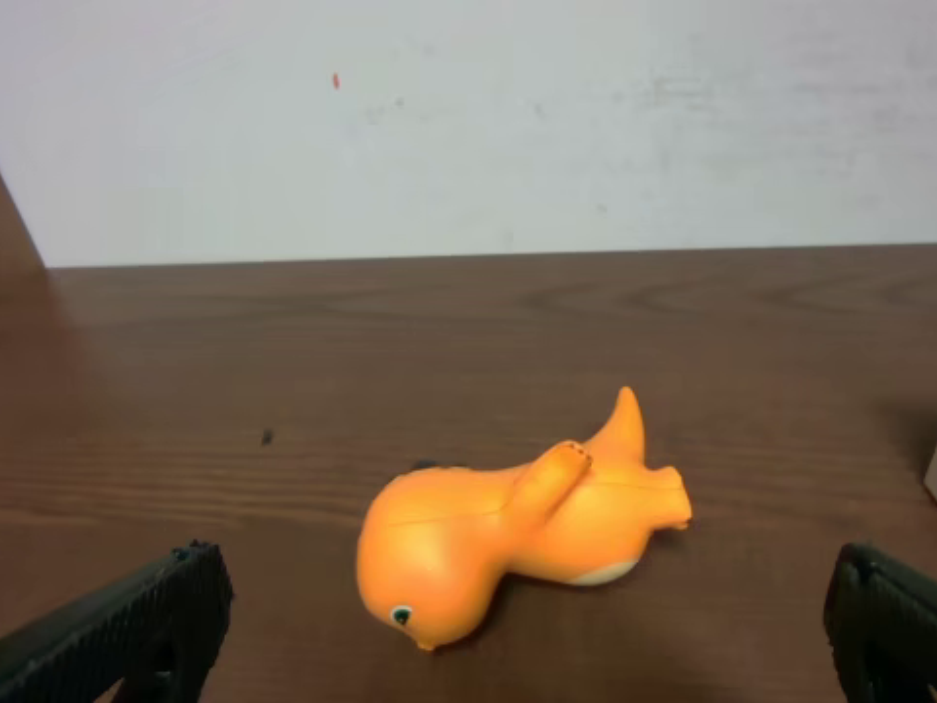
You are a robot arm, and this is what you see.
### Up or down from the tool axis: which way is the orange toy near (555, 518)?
Down

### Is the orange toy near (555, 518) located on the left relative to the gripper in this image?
No

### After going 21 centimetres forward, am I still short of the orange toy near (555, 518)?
No

